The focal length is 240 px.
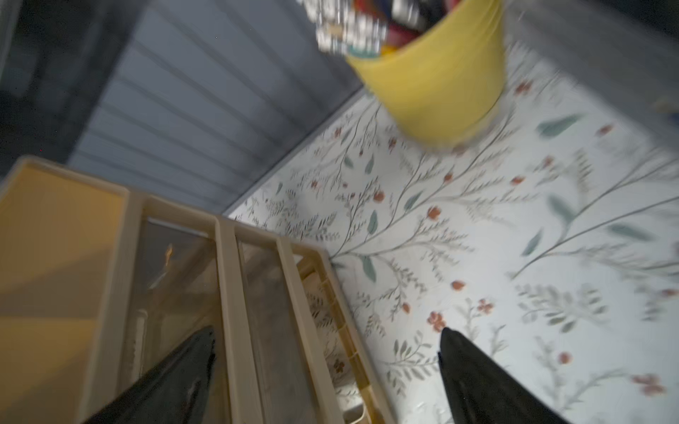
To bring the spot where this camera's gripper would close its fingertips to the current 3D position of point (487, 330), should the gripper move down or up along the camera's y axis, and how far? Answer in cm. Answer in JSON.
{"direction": "down", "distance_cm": 5.1}

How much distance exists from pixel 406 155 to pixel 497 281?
0.167 meters

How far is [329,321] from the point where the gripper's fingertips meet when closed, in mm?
232

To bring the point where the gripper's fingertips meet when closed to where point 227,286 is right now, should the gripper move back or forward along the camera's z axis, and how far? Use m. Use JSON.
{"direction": "forward", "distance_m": 0.083}

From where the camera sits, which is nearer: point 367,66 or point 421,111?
point 367,66

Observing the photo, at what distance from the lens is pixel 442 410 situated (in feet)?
0.701

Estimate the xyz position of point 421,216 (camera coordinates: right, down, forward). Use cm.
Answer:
(10.7, 0.9, 27.6)

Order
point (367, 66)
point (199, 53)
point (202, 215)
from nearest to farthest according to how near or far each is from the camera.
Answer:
point (367, 66) < point (202, 215) < point (199, 53)

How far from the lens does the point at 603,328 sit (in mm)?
171

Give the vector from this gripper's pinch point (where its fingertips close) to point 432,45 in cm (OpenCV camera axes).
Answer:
(6.8, -15.1, 6.2)

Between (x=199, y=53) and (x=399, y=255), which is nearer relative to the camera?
(x=399, y=255)

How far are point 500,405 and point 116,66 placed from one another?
1.609 ft

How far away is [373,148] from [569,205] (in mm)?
218

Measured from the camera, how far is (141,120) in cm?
39.3

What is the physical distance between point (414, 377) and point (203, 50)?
1.513ft

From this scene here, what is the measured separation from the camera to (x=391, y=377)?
24.7cm

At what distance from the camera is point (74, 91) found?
0.339m

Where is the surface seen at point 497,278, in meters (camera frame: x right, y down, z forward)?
(0.153, 0.060, 0.217)

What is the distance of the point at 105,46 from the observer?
30.8cm

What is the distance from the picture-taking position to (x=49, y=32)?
0.286 m

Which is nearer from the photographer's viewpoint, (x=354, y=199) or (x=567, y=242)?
(x=567, y=242)

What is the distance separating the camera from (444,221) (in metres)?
0.260

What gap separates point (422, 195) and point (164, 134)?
17.30 inches

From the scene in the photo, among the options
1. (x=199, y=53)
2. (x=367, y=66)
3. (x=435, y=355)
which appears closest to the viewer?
(x=367, y=66)

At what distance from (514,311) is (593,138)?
0.506 ft

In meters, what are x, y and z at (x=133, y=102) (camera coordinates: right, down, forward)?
(-0.304, -0.153, 0.369)

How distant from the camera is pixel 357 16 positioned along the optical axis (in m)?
0.167
